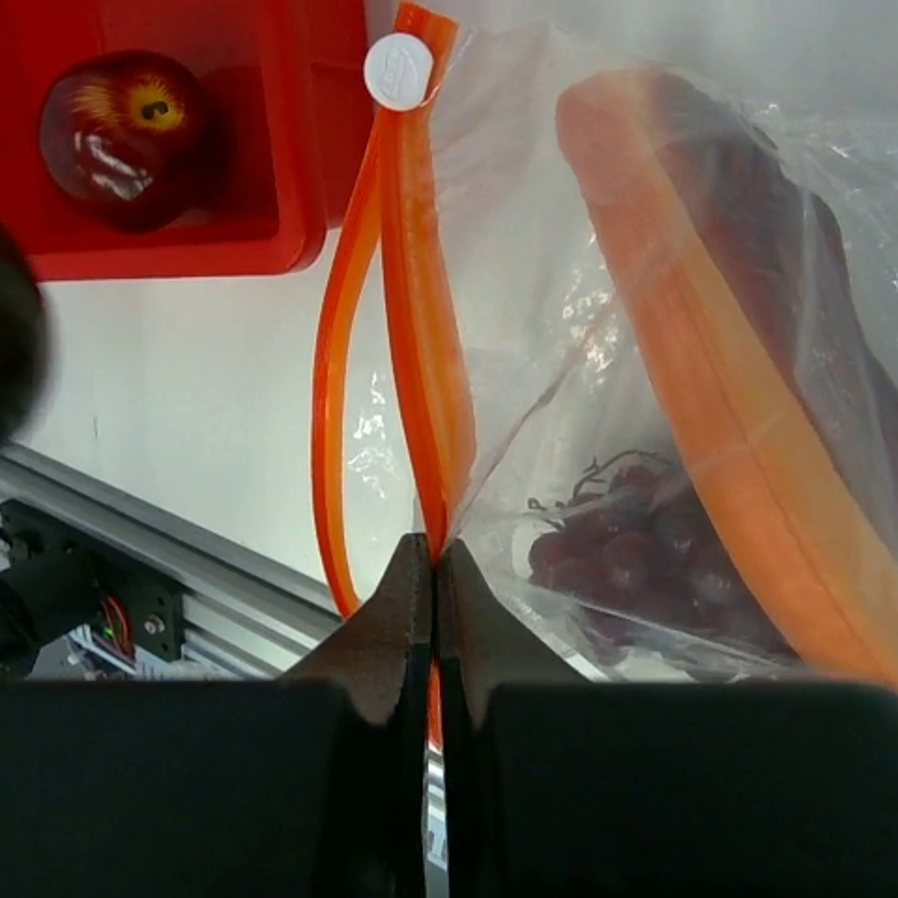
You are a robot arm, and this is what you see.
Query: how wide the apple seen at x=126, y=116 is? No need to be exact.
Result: Probably around 8 centimeters.
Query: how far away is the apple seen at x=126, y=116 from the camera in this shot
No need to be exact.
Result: 31 centimeters or so.
